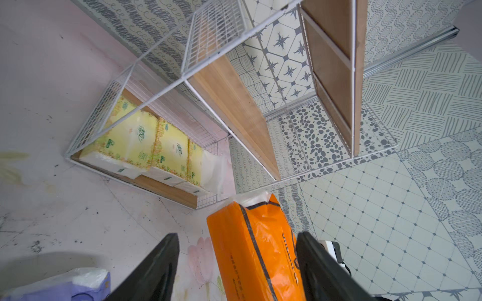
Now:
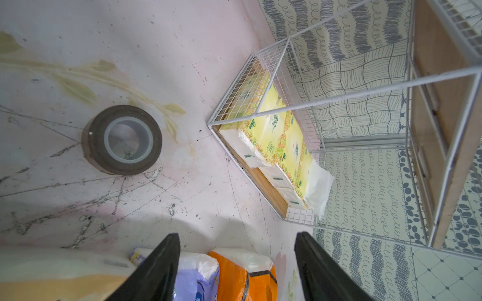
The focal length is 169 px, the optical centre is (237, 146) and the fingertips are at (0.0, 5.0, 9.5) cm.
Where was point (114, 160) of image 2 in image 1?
out of view
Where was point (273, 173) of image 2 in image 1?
[160, 176]
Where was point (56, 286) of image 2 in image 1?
out of view
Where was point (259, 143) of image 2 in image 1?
[126, 156]
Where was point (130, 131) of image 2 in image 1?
out of view
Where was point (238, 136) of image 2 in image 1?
[96, 157]
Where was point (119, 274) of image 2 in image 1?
out of view
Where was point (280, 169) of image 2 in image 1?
[160, 170]
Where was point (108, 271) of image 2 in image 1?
out of view
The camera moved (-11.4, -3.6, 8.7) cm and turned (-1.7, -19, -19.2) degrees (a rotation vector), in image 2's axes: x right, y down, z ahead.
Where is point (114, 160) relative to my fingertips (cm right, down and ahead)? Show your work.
In image 1: out of view, so can't triangulate
Depth ≈ 13.6 cm
Right of the camera = (x - centre x) * depth / focal length = (114 - 237) * 13.6 / 169 = -9.9 cm
Down from the camera = (y - centre y) * depth / focal length = (160 - 146) * 13.6 / 169 = 1.1 cm
Offset = (right, down, depth) - fingertips = (-9.9, 1.1, 13.6) - (0.0, 5.0, 9.5) = (-9.9, -3.9, 4.1) cm
Between the fingers? no
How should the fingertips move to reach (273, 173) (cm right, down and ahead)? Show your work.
In image 1: (160, 176)
Lens distortion: small
Corrected for the turn = (160, 176) rotated by (1.7, 19, 19.2) degrees = (216, 153)
Shift in x = 216 - 273 = -57 px
Pixels from centre = 216 - 237 = -21 px
Depth = (focal length * move right - pixels from centre * move ahead) / shift = (169 * (-11.4) - (-21) * 8.7) / (-57) = (-1926.6 - (-182.7)) / (-57) = -1743.9 / (-57) = 30.6 cm
Right of the camera ≈ 6.5 cm
Down from the camera ≈ 4.6 cm
Offset = (right, down, depth) - fingertips = (6.5, 4.6, 30.6) - (0.0, 5.0, 9.5) = (6.5, -0.4, 21.1) cm
Between the fingers? no
